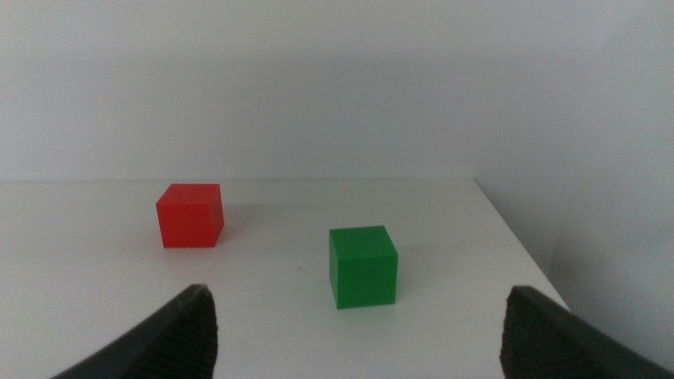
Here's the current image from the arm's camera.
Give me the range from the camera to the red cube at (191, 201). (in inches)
About 18.9 in.

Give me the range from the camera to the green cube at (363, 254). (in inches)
About 15.5 in.

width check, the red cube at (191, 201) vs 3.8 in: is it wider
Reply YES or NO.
NO

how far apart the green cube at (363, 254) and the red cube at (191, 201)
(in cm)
Best guess: 19.5 cm.

